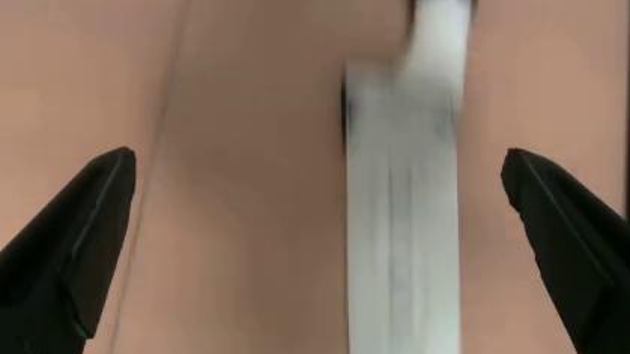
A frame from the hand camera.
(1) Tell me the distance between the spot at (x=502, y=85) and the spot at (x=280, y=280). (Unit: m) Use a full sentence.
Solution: As the crow flies, the spot at (x=502, y=85) to the spot at (x=280, y=280) is 0.133 metres.
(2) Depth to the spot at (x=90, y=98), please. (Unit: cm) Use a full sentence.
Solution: The spot at (x=90, y=98) is at a depth of 21.3 centimetres.
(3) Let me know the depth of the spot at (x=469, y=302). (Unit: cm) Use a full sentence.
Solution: The spot at (x=469, y=302) appears at a camera distance of 20.2 centimetres.
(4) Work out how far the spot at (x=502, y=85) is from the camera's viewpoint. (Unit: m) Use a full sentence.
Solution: The distance from the camera to the spot at (x=502, y=85) is 0.226 metres.
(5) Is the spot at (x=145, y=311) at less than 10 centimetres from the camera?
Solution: no
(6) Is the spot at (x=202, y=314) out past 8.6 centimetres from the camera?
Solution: yes
